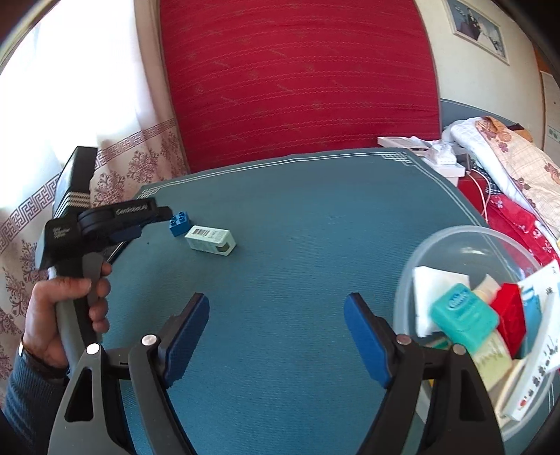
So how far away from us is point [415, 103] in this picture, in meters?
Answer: 0.946
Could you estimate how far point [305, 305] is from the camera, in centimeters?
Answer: 19.5
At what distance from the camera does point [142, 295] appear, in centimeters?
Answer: 23.6
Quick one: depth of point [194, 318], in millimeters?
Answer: 91
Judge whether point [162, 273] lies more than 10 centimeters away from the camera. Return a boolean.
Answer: true
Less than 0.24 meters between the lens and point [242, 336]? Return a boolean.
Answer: true
